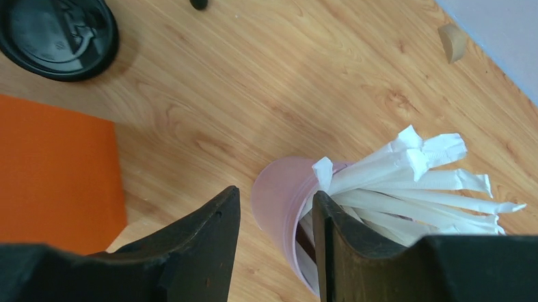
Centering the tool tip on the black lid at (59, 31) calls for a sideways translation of 20.0 cm to the left.
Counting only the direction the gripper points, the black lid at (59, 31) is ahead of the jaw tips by 17.2 cm.
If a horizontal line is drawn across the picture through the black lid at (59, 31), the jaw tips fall below it.
